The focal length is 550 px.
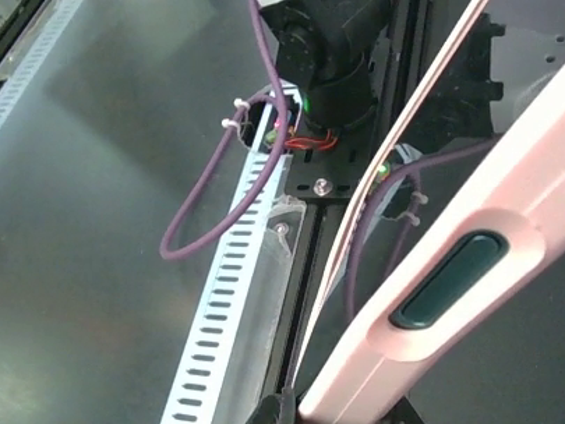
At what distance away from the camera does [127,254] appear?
0.49 m

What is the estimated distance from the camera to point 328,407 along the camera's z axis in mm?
80

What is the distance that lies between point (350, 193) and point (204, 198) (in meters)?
0.14

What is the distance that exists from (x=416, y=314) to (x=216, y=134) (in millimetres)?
494

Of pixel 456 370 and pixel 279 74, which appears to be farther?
pixel 279 74

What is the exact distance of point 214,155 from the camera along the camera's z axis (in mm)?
524

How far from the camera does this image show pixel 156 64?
2.136ft

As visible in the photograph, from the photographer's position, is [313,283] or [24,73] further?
[24,73]

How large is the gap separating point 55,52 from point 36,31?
0.253 ft

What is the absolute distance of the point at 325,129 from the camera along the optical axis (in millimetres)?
479

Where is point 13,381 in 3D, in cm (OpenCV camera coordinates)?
(-21.8, 13.8, 44.9)

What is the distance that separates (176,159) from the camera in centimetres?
54.6

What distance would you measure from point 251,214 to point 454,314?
16.06 inches

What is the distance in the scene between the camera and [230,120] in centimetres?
53.7

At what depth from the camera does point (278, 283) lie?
42.6cm

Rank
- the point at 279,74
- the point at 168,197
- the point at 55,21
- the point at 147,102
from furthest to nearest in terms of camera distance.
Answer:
the point at 55,21 > the point at 147,102 > the point at 168,197 > the point at 279,74

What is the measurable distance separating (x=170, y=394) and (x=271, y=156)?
188 millimetres

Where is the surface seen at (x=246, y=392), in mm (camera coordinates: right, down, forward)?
(-25, 128, 383)

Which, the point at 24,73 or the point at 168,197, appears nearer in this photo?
the point at 168,197

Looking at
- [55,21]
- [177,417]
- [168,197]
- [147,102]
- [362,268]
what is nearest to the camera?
[177,417]

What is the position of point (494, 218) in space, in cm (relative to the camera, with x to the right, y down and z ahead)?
(2.3, 0.1, 5.7)

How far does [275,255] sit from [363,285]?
3.07 inches

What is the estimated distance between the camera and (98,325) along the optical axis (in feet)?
1.50
